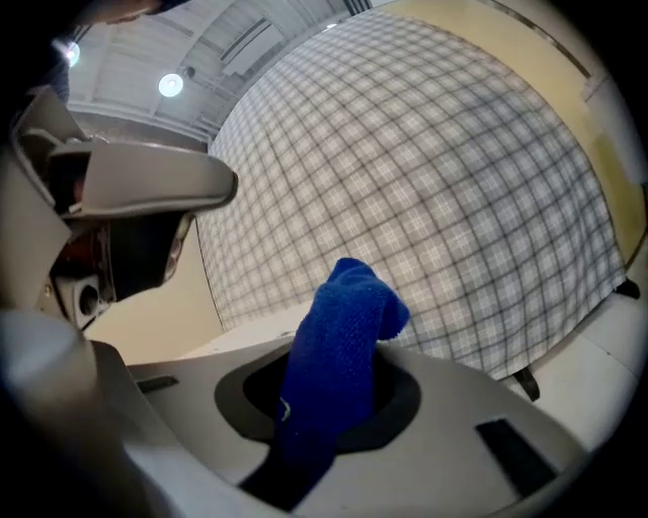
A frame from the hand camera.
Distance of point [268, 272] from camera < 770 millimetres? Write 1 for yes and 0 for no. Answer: 1
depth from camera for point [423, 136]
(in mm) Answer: 277 millimetres
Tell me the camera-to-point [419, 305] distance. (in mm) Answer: 319 millimetres
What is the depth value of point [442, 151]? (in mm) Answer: 262 millimetres
